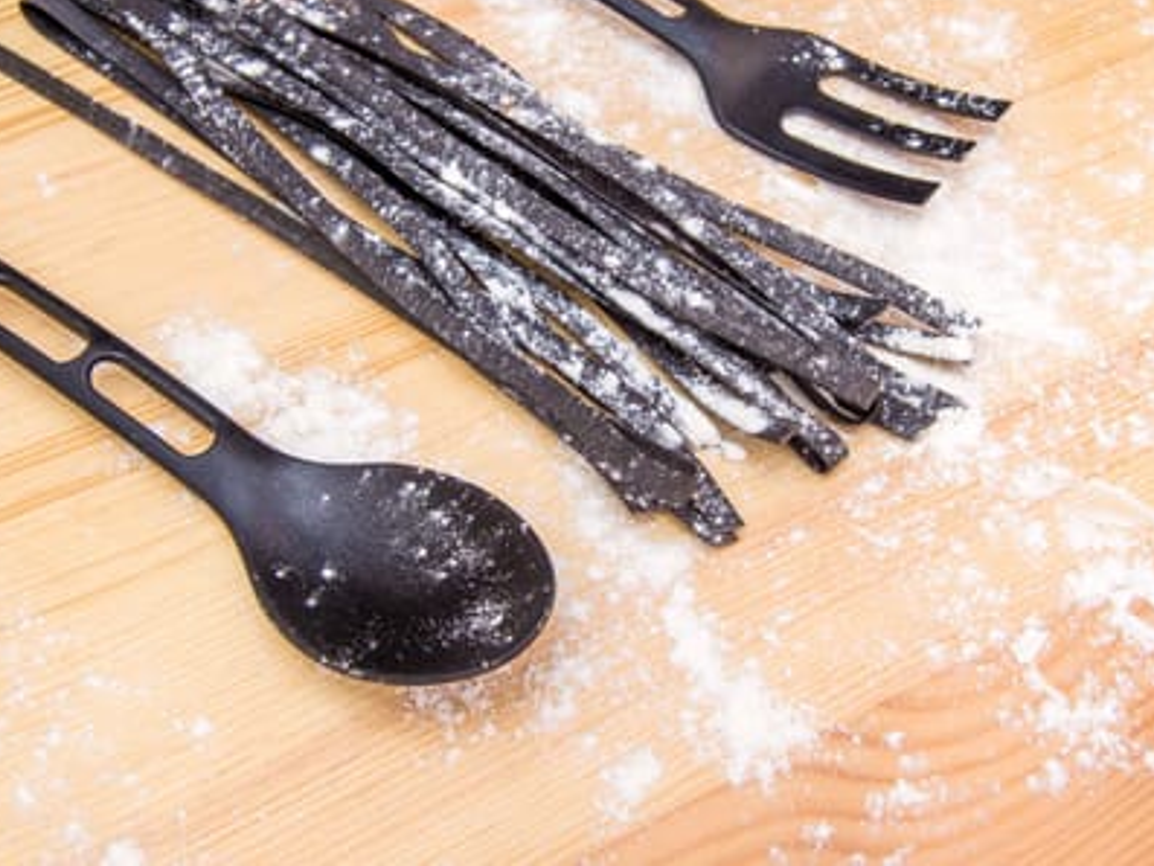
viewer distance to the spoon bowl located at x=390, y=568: 37.4 cm
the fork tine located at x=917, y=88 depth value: 43.7 cm
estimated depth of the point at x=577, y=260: 40.3 cm
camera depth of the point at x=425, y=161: 41.0 cm
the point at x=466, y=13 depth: 44.9 cm
